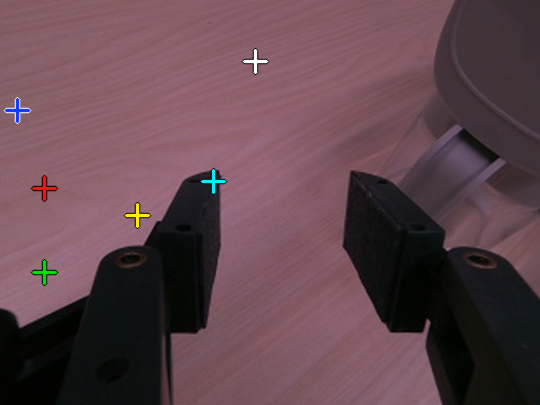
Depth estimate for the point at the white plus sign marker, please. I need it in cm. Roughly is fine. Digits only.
29
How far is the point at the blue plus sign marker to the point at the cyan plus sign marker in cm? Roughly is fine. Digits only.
18
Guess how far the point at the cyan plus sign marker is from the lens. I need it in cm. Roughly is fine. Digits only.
11
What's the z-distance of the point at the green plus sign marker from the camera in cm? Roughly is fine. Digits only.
17
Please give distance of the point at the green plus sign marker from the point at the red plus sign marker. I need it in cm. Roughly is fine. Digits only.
5
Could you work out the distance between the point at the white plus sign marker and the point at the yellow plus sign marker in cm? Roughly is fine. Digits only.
17
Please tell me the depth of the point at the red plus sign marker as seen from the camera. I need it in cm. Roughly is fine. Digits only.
19
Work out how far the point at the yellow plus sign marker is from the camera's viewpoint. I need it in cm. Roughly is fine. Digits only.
19
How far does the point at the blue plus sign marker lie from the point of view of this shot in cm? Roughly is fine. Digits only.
22
